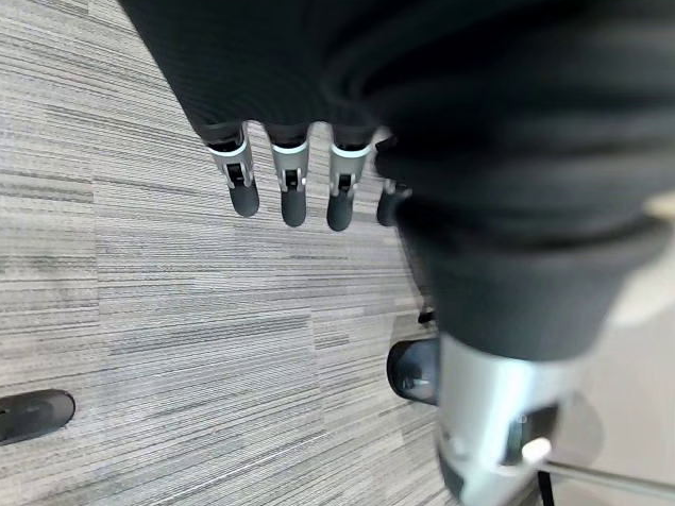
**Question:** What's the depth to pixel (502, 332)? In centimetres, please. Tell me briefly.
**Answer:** The depth of pixel (502, 332) is 6.2 cm.

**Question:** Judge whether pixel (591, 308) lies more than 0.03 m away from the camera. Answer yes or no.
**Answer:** yes

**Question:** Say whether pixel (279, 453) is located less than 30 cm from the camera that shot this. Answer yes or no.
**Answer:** no

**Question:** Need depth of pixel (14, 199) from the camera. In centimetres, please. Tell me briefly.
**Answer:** The camera is separated from pixel (14, 199) by 52.4 cm.

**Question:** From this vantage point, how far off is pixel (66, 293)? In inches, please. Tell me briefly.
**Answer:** The distance from the camera to pixel (66, 293) is 21.1 in.

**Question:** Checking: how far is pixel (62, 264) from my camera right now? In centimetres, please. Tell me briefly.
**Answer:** Pixel (62, 264) sits 54.1 cm from the camera.

